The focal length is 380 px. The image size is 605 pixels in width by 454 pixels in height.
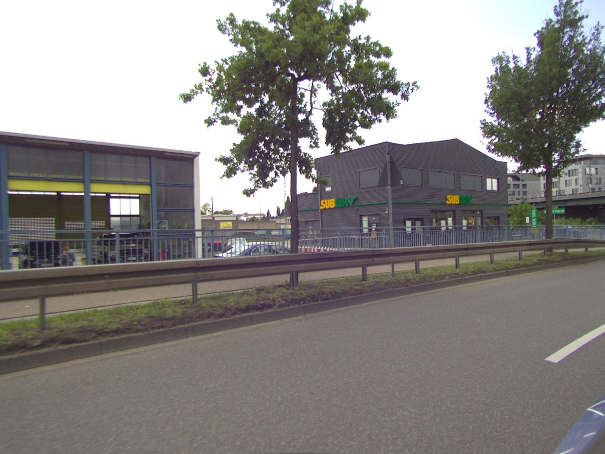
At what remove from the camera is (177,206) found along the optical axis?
20534 millimetres

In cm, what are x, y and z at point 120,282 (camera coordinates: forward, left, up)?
(481, 234, -68)

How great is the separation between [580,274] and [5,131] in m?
21.3

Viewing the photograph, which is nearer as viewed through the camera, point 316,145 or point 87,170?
point 316,145

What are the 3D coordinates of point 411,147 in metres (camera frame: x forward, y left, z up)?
(26.55, -7.71, 5.41)

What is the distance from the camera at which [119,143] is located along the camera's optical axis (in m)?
17.9

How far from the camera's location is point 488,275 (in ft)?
33.1

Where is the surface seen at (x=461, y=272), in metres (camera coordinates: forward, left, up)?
(9.65, -4.07, -1.12)

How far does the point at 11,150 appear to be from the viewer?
1601 centimetres

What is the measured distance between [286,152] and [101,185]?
1371cm

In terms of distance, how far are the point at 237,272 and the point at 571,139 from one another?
1577cm

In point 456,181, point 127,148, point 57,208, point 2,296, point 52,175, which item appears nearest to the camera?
point 2,296

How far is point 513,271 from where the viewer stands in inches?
432

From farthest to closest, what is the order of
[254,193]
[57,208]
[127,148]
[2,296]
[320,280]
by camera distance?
1. [57,208]
2. [127,148]
3. [320,280]
4. [254,193]
5. [2,296]

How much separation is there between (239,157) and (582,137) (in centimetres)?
1437

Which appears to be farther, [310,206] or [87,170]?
[310,206]

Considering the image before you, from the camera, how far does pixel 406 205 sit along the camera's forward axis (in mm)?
26176

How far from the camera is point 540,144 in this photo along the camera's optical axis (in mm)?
13166

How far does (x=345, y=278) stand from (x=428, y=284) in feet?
6.01

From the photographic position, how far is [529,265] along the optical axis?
1173 centimetres

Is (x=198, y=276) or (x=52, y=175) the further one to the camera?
(x=52, y=175)

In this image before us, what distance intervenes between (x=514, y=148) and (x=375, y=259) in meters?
9.24

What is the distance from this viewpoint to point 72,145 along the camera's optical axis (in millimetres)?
17290
